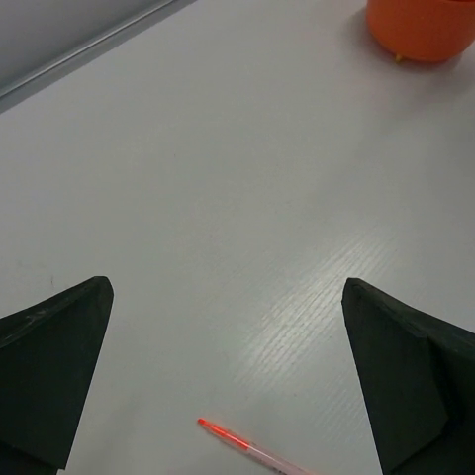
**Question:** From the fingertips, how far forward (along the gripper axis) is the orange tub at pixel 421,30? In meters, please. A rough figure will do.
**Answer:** 0.39 meters

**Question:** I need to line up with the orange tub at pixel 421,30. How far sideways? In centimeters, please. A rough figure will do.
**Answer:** 21 centimeters to the right

